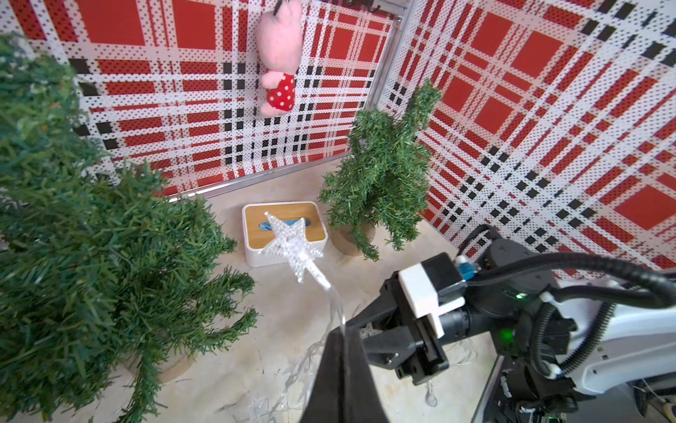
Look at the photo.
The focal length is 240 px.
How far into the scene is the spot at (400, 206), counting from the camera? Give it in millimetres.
Close to 463 mm.
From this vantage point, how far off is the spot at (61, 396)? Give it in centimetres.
About 16 cm.
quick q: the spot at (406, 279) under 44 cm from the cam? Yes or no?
yes
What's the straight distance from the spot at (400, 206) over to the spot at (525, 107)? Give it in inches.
17 in
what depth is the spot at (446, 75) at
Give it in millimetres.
The camera is 690 mm from the spot at (446, 75).
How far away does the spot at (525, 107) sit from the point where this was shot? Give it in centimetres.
The camera is 59 cm from the spot at (525, 107).
